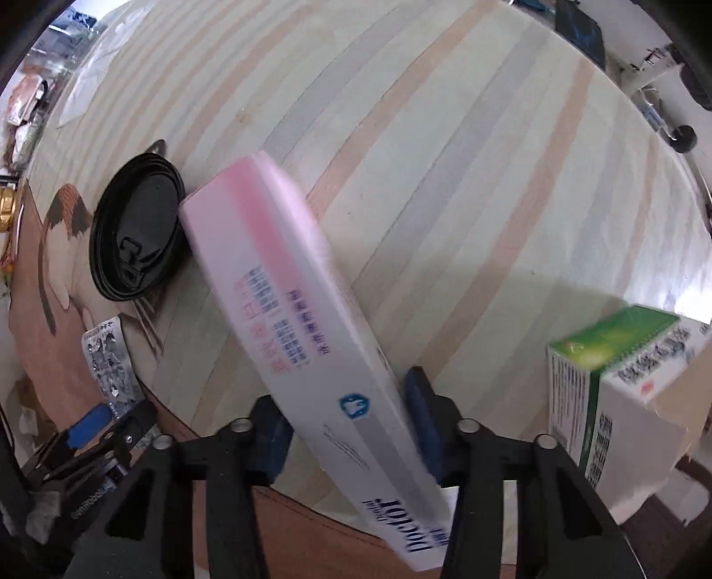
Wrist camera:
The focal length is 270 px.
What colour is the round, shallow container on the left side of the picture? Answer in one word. Black
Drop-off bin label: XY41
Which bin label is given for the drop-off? The drop-off bin label is XY41.
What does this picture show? A black gripper holds a long pink and white box over a striped surface, with a round black container, a blister pack and a green and white box nearby.
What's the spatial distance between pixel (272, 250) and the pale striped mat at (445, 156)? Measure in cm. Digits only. 8.7
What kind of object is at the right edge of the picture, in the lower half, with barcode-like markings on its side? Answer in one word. Box
